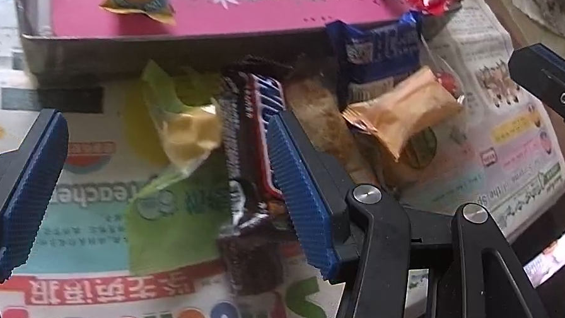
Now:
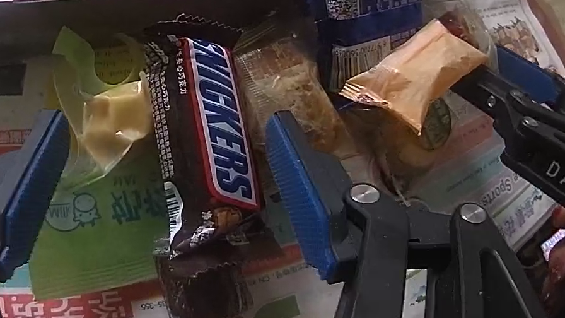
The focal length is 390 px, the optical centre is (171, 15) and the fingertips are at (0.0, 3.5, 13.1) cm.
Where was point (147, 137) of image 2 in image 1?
[219, 147]
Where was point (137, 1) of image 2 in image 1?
[207, 43]
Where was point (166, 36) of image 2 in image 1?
[237, 73]
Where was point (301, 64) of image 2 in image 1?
[326, 96]
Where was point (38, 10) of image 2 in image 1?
[133, 47]
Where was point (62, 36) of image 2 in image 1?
[148, 67]
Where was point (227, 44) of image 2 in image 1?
[280, 80]
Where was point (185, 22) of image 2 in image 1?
[251, 62]
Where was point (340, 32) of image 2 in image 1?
[356, 73]
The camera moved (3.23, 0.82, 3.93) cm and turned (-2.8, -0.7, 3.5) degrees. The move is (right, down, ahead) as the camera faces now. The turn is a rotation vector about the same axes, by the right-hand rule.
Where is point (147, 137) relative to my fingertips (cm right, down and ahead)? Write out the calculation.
Same point in image 1: (219, 147)
Lens distortion: small
Corrected for the turn = (219, 147) rotated by (2.8, 0.7, -3.5) degrees = (230, 123)
Disparity in x = 230 - 147 = 83 px
Pixels from centre = 230 - 171 = 59 px
Depth = (focal length · move right - pixels from centre · move ahead) / disparity = (390 · 3.23 - 59 · 3.93) / 83 = (1259.7 - 231.87) / 83 = 1027.83 / 83 = 12.4 cm
Right of the camera = (x - centre x) · depth / focal length = (147 - 171) · 12.4 / 390 = -0.8 cm
Down from the camera = (y - centre y) · depth / focal length = (137 - 15) · 12.4 / 390 = 3.9 cm
Offset = (right, down, depth) - fingertips = (-0.8, 3.9, 12.4) - (0.0, 3.5, 13.1) = (-0.8, 0.4, -0.7) cm
Between the fingers? yes
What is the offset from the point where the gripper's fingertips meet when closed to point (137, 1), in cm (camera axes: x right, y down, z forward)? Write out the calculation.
Same point in image 1: (207, 43)
Lens distortion: small
Corrected for the turn = (207, 43) rotated by (2.8, 0.7, -3.5) degrees = (213, 22)
Disparity in x = 213 - 137 = 76 px
Pixels from centre = 213 - 171 = 42 px
Depth = (focal length · move right - pixels from centre · move ahead) / disparity = (390 · 3.23 - 42 · 3.93) / 76 = (1259.7 - 165.06) / 76 = 1094.64 / 76 = 14.4 cm
Right of the camera = (x - centre x) · depth / focal length = (137 - 171) · 14.4 / 390 = -1.3 cm
Down from the camera = (y - centre y) · depth / focal length = (1 - 15) · 14.4 / 390 = -0.5 cm
Offset = (right, down, depth) - fingertips = (-1.3, -0.5, 14.4) - (0.0, 3.5, 13.1) = (-1.3, -4.0, 1.3) cm
Between the fingers? no
